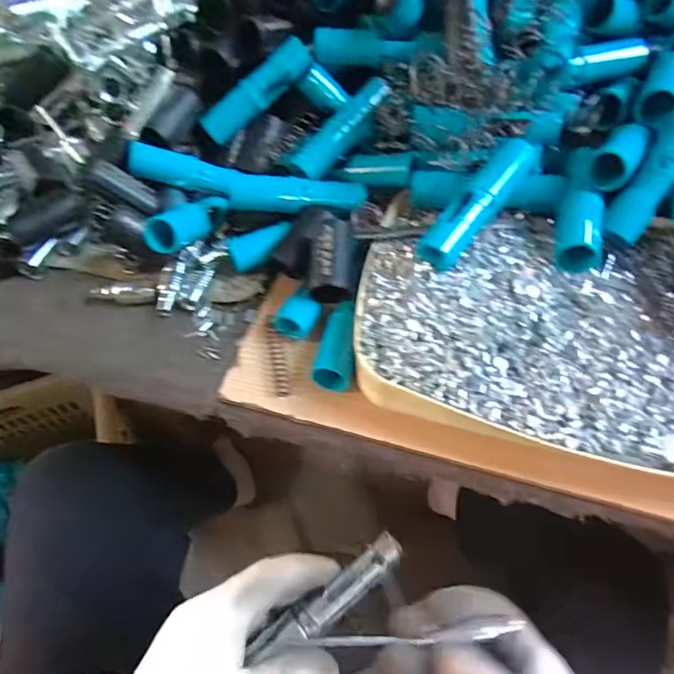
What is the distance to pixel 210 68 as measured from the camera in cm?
49.7

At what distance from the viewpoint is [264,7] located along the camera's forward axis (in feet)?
1.673

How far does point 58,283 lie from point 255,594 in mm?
361

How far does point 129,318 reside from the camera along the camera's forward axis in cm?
44.7

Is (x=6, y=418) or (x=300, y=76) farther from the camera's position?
(x=6, y=418)

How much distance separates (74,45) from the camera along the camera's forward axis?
53.3 cm

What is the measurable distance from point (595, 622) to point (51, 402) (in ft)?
2.734

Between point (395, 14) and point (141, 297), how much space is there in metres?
0.333

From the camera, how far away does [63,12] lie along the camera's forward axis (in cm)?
57.1

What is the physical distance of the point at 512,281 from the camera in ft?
1.199

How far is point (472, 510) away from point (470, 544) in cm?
4.5

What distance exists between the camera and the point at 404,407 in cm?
36.1

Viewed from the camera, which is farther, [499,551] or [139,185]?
[499,551]

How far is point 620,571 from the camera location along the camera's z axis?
55.1 cm

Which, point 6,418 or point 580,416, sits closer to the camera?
point 580,416

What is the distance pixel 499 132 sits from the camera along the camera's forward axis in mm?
404

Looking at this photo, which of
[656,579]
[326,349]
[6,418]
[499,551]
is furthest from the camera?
[6,418]

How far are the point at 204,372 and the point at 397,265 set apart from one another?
0.587 ft

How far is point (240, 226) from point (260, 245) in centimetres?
3.4

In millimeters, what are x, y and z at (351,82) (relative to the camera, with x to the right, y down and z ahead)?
(14, -256, 510)

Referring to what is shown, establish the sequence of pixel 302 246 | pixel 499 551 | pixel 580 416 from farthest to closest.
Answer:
1. pixel 499 551
2. pixel 302 246
3. pixel 580 416

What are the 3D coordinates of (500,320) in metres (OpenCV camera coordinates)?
(0.113, -0.011, 0.348)

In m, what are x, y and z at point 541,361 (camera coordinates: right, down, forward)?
(0.136, 0.016, 0.335)
